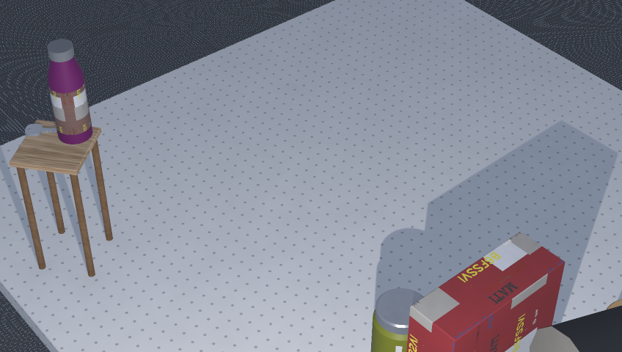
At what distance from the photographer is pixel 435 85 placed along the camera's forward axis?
5.896 ft

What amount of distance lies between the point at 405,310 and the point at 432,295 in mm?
85

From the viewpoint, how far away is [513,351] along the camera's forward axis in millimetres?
1212

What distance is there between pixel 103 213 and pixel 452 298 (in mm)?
552

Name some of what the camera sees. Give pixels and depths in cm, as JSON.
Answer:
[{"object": "jar", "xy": [392, 320], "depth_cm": 121.3}, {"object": "key", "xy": [37, 130], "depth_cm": 139.6}]

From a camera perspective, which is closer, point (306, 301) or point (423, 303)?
point (423, 303)

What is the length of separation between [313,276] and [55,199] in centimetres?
36.2

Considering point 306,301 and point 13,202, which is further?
point 13,202

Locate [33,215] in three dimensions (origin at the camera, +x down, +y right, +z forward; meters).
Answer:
(0.050, -0.355, 1.417)

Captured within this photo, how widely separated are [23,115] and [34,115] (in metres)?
0.032

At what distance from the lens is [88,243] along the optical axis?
1.429 metres

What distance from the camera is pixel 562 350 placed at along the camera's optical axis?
0.698 m

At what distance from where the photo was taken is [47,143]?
1.381 metres

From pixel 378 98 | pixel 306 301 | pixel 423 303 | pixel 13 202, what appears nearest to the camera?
pixel 423 303

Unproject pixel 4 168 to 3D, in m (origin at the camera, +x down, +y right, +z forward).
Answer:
(-0.011, -0.453, 1.638)

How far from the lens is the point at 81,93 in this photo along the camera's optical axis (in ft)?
4.405

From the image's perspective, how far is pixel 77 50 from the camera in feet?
11.414

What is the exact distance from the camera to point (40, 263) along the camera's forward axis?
1470 mm
